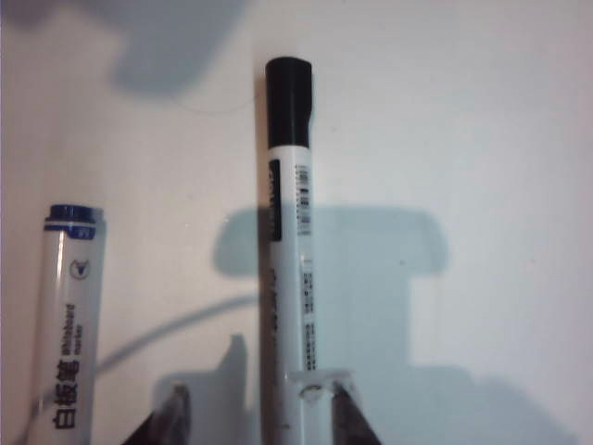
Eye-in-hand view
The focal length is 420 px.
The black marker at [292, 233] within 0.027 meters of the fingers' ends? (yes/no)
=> No
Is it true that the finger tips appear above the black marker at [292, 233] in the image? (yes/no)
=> No
